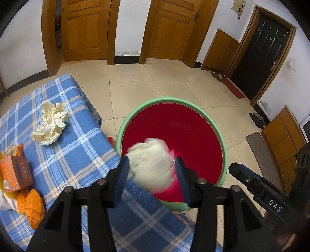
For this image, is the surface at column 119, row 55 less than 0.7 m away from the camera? No.
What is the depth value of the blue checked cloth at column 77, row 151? 0.15 m.
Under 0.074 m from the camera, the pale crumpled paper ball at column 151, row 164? No.
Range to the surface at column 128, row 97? 1.07 m.
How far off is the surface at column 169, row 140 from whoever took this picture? 0.41 m.
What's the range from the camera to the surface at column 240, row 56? 1.66 m.
